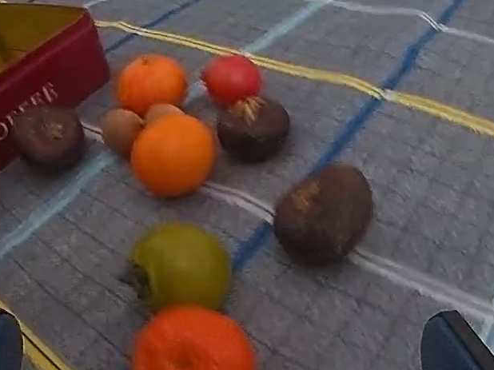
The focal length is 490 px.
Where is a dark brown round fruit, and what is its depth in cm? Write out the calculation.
Position in the image: (322, 219)
Endpoints: (283, 247), (369, 185)
Apparent size = √((369 - 283)² + (247 - 185)²) = 106 px
Physical size ≈ 4.1 cm
Depth = focal length · physical size / apparent size = 490 · 4.1 / 106 = 19.0 cm
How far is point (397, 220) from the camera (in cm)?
20.4
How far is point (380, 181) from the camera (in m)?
0.223
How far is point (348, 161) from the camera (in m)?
0.237
